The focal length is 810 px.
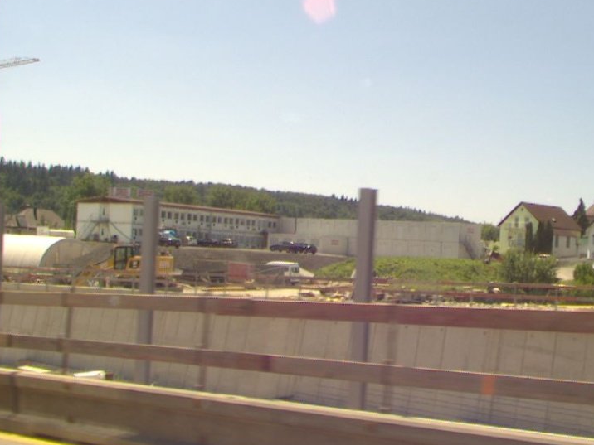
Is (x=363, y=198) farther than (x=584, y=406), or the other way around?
(x=584, y=406)

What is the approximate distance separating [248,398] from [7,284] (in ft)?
118

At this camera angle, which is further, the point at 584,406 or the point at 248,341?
the point at 248,341

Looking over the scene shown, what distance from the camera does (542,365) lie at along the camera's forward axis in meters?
32.6

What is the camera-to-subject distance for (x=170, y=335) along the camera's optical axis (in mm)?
45675

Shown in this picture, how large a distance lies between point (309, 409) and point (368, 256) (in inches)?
1039

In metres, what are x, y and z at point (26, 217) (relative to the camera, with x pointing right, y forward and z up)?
(-2.03, 6.36, 0.03)

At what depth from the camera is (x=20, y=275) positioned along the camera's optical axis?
6.25 metres

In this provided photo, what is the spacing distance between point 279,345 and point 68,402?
113 ft

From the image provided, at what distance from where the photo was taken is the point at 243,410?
34.4 meters

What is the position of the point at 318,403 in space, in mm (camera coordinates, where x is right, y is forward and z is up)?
(1104, 38570, -8310)

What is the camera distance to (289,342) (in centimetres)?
4067

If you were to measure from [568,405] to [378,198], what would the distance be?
72.0 ft

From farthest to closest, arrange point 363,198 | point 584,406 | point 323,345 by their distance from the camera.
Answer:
1. point 323,345
2. point 584,406
3. point 363,198

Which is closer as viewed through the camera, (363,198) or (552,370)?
(363,198)

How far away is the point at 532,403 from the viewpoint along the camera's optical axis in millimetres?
32406

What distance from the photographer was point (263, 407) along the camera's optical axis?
1379 inches

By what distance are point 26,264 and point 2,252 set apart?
0.23 meters

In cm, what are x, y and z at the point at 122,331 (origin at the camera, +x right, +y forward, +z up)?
(-999, 4798, -603)

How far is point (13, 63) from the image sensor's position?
6386 mm

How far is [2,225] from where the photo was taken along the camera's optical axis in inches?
245

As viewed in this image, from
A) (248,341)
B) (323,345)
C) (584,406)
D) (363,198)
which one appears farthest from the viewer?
(248,341)

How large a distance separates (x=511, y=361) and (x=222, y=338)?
16.2 meters
